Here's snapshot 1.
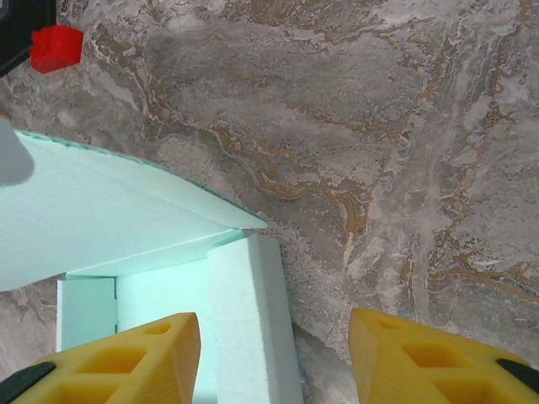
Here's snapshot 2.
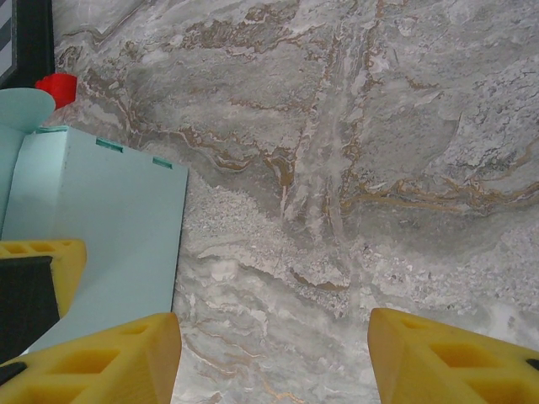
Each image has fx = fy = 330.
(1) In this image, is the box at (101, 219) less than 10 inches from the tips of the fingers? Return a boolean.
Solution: True
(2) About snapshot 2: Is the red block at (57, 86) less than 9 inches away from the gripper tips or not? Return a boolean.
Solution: False
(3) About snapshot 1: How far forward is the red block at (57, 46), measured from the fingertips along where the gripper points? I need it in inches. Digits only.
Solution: 10.9
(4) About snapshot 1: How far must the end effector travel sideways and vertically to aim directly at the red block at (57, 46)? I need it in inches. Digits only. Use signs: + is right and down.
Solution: [-8.0, -2.9]
